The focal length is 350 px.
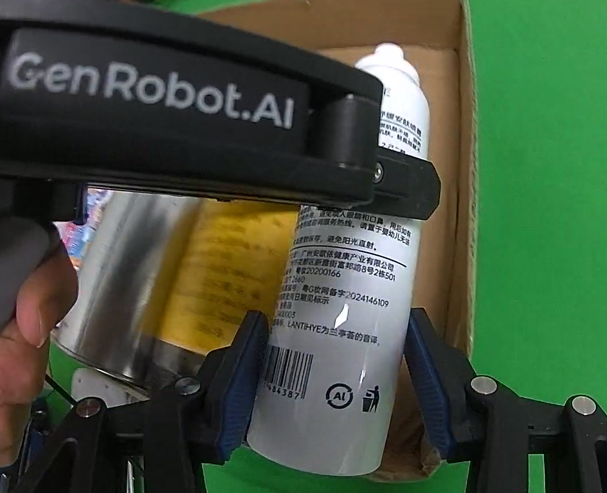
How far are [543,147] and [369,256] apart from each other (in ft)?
0.73

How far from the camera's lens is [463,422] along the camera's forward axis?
0.07m

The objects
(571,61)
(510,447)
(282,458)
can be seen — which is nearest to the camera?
(510,447)

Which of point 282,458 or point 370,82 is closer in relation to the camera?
point 370,82

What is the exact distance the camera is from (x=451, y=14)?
0.24 metres

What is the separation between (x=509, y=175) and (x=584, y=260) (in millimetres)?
85

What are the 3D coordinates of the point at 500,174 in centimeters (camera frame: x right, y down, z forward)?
(14.3, -5.1, 22.8)

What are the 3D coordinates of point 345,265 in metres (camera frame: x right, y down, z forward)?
(0.012, 0.005, 0.104)

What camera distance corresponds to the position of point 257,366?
105 mm

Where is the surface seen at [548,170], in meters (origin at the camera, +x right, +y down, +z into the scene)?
(0.183, -0.055, 0.217)

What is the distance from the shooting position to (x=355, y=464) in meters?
0.09

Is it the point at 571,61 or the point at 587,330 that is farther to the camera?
the point at 571,61

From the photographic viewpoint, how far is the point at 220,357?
0.322 ft

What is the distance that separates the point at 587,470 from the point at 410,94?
0.446 ft

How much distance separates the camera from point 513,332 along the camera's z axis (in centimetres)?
18.2

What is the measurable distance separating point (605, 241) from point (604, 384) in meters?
0.10

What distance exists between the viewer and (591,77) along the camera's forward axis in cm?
23.9

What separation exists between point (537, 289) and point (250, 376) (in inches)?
7.26

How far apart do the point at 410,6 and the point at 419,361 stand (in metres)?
0.29

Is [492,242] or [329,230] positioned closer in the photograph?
[329,230]

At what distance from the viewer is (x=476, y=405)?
0.231 ft

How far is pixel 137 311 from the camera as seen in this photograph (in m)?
0.19

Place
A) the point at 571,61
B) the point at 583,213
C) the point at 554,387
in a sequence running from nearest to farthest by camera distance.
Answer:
the point at 554,387 → the point at 583,213 → the point at 571,61
